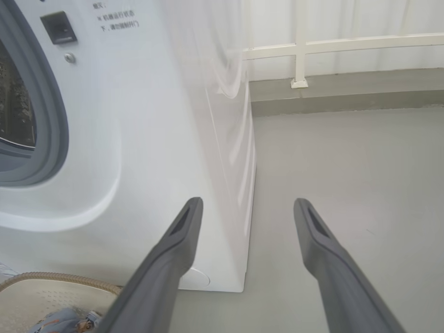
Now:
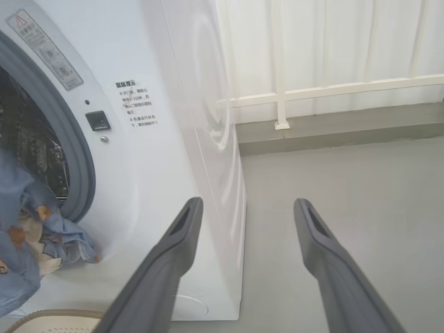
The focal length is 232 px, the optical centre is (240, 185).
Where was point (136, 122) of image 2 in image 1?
[107, 23]
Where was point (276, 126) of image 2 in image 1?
[293, 84]
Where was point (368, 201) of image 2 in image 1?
[392, 171]
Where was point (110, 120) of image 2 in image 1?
[74, 26]
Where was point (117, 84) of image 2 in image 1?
out of view
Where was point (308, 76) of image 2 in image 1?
[334, 25]
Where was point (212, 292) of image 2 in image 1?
[214, 264]
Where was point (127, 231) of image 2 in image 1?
[112, 189]
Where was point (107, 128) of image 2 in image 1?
[72, 39]
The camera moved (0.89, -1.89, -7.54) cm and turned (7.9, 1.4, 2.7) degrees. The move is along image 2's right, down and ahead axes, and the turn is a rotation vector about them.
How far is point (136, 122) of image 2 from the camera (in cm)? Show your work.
Match in image 1: (107, 23)
Lens distortion: small
With the camera's turn undone = (107, 23) rotated by (-7.9, -1.4, -2.7) degrees = (104, 71)
Disparity in y = 71 - 122 = -51 px
Pixels from centre = 71 - 185 = -114 px
Depth = (focal length * move down - pixels from centre * move ahead) / disparity = (232 * (-1.89) - (-114) * (-7.54)) / (-51) = (-438.48 - 859.56) / (-51) = -1298.04 / (-51) = 25.5 cm
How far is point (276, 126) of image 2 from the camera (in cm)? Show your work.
Match in image 1: (293, 84)
Lens distortion: small
With the camera's turn undone = (293, 84) rotated by (-7.9, -1.4, -2.7) degrees = (281, 118)
Disparity in y = 118 - 126 = -8 px, too small to triangulate
Depth ~ 121.2 cm
